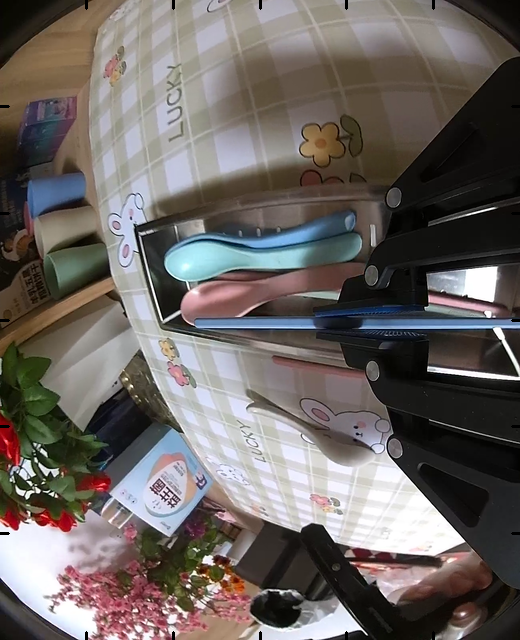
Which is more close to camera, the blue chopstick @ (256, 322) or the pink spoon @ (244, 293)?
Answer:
blue chopstick
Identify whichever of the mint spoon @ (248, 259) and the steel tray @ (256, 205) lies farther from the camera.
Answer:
mint spoon
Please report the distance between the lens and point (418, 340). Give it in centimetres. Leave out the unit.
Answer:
6.3
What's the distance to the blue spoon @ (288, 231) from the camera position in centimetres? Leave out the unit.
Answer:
13.9
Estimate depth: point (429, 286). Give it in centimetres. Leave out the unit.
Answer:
12.9
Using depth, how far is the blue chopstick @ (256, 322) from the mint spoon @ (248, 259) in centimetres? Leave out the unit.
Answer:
4.5
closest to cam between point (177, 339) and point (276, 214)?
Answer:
point (276, 214)
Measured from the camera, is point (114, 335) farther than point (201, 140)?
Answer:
yes
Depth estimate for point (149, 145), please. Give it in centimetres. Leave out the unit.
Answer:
17.5
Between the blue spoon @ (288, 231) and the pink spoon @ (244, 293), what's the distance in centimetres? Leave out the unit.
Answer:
5.6
